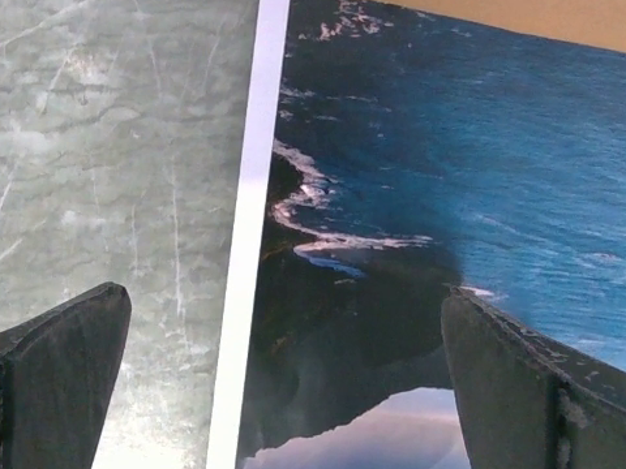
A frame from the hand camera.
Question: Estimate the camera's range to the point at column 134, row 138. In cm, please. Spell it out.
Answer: thirty-one centimetres

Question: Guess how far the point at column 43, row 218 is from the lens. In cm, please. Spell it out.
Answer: thirty centimetres

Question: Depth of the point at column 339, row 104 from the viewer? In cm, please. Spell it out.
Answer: thirty-three centimetres

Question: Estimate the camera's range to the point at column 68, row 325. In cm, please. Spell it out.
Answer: eleven centimetres

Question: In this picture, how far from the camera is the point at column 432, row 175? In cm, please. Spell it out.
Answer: thirty-four centimetres

